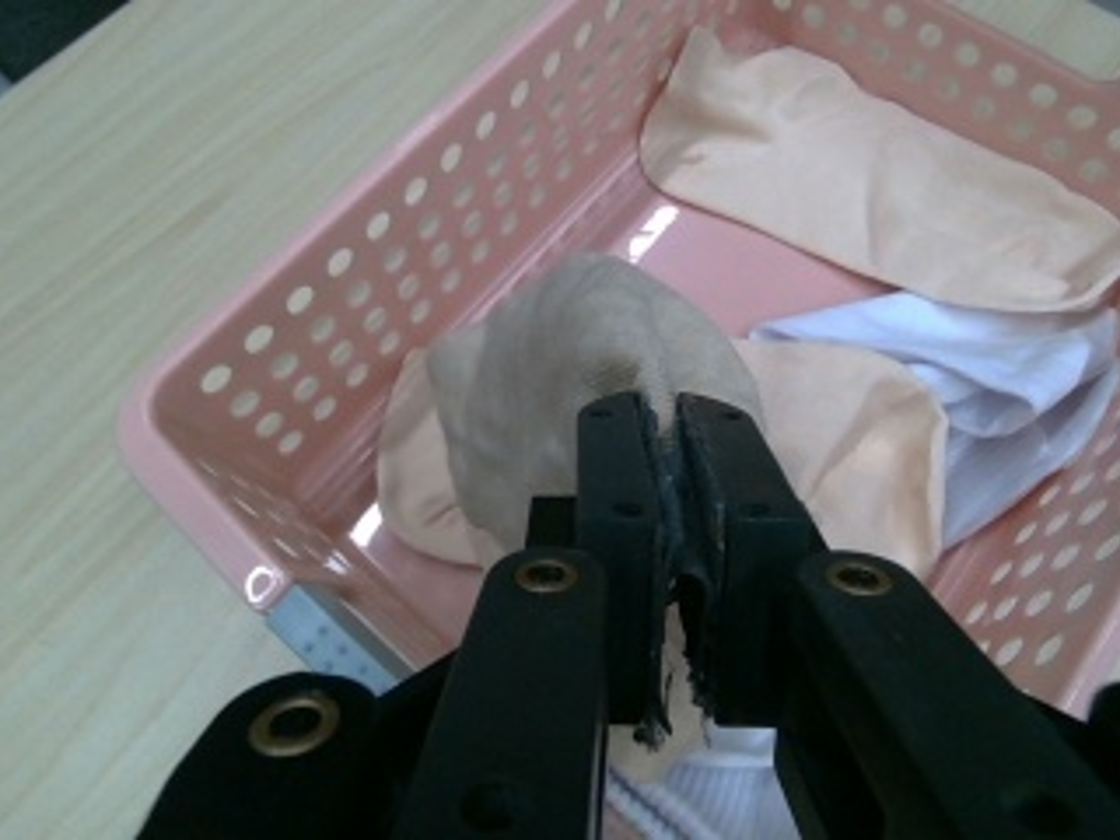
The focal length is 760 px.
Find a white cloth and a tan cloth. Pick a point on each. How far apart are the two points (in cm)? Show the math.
White cloth: at (1020, 372), depth ≈ 22.4 cm
Tan cloth: at (799, 155), depth ≈ 29.5 cm
Gap in the image plane ≈ 10.0 cm
Depth gap = 29.5 - 22.4 = 7.1 cm
Straight-line distance = sqrt(gap in the image plane^2 + depth gap^2) = sqrt(10.0^2 + 7.1^2) = 12.3 cm
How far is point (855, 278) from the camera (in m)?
0.280
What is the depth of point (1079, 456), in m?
0.229
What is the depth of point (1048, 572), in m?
0.196
